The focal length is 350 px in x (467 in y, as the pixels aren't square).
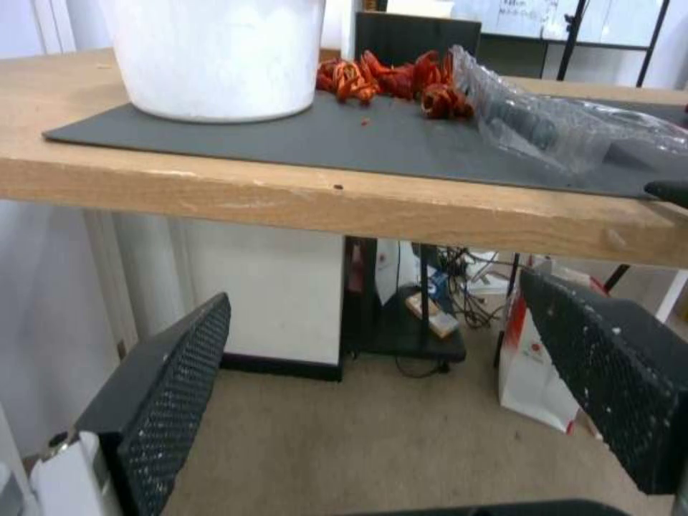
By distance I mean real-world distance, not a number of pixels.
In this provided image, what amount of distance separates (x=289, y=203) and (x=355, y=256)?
1.00 m

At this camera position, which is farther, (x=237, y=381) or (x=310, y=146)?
(x=237, y=381)

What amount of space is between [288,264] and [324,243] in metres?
0.12

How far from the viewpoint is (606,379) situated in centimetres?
8.1

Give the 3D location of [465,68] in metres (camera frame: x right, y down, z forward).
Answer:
(0.129, -0.148, 0.359)

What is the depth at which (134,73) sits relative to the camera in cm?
29.9

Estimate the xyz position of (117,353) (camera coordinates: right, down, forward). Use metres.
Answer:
(-0.629, 0.199, 0.971)

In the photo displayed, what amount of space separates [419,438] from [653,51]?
2677 mm

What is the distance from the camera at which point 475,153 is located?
0.29m

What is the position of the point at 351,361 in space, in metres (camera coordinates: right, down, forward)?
(0.036, 0.275, 1.253)

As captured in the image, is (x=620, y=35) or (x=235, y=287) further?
(x=620, y=35)

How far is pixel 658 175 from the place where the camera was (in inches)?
10.72

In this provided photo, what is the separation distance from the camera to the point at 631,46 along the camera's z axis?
7.361ft

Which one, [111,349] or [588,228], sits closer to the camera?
[588,228]

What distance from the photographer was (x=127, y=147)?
0.25 m

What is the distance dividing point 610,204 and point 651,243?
2.8 centimetres

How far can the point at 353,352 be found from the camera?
1.22m

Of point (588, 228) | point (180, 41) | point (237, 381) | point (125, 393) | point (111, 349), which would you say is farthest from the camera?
point (237, 381)

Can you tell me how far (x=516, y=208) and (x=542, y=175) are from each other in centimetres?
6.0

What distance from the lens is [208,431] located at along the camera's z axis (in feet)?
3.35

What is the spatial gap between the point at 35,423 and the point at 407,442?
1.03m

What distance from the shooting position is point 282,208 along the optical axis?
0.727ft

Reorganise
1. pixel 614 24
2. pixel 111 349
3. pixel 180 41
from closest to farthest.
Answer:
pixel 180 41 < pixel 111 349 < pixel 614 24
